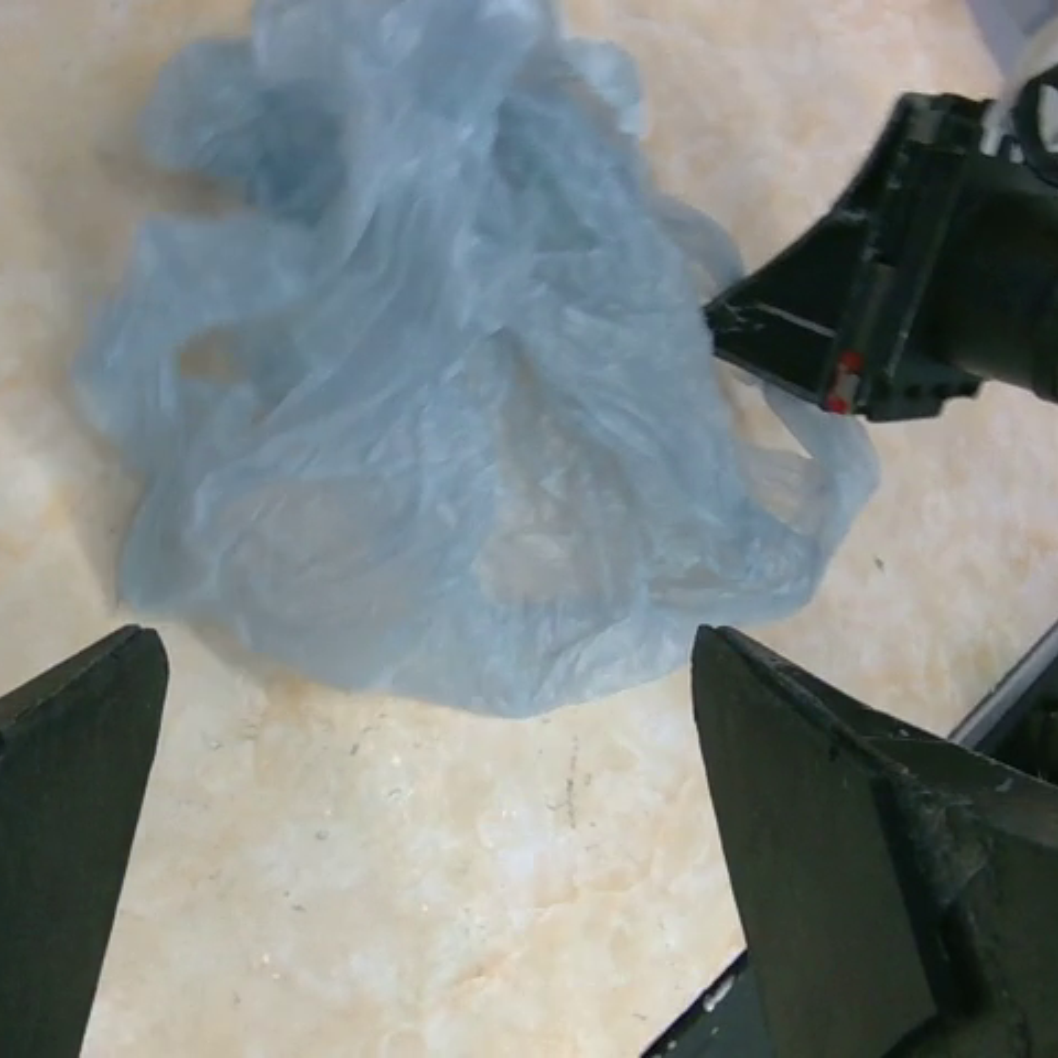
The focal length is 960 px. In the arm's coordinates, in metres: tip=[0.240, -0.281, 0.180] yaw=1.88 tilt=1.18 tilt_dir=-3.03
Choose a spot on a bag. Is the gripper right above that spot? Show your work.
Bag: at (424, 422)
Spot straight below the gripper: (200, 717)
Gap right in the image ≈ 0.055 m
Gap up in the image ≈ 0.090 m
Image right, in the arm's axes = (cos(yaw), sin(yaw)) = (cos(1.88), sin(1.88)) = (-0.304, 0.953)
Image up, in the arm's axes = (-sin(yaw), cos(yaw)) = (-0.953, -0.304)
Move = gap right × image right + gap up × image up = 0.055 × (-0.304, 0.953) + 0.090 × (-0.953, -0.304) = (-0.102, 0.025) m
New position = tip + move = (0.240, -0.281) + (-0.102, 0.025) = (0.138, -0.256) m
Distance to move = √((-0.102)² + 0.025²) = 0.105 m
Lined up (within 0.02 m)? 0.105 ≥ 0.02, so no
